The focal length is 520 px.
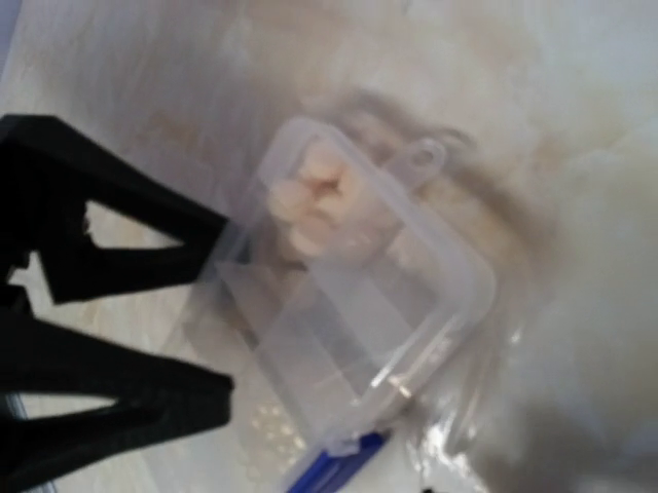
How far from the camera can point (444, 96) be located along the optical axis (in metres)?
0.12

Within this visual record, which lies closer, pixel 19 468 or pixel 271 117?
pixel 19 468

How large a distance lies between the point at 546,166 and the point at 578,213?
0.040 feet

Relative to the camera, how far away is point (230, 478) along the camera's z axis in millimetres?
169

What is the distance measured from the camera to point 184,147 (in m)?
0.21

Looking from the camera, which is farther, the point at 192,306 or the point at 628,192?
the point at 192,306

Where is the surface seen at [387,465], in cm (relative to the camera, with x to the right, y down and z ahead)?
(1.6, 5.5, 12.6)

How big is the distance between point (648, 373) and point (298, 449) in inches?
3.81

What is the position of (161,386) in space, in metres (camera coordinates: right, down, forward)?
(-0.035, 0.030, 0.109)

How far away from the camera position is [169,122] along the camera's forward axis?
21.8cm

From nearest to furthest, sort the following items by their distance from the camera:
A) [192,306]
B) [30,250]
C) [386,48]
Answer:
[386,48] < [30,250] < [192,306]

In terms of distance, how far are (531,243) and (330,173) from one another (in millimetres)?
57

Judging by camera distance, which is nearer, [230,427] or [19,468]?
[19,468]

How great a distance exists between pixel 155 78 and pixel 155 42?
21mm

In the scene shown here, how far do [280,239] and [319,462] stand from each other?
6.6 cm

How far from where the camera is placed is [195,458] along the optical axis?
18.4 centimetres

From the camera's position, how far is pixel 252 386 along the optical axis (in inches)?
6.44

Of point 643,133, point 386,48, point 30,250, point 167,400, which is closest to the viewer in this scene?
point 643,133

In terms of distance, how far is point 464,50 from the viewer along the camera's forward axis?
119mm

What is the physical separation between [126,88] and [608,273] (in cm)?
24.0

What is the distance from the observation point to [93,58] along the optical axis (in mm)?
300

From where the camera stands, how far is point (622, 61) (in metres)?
0.09

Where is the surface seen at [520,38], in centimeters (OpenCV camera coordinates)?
(4.4, -4.7, 10.8)
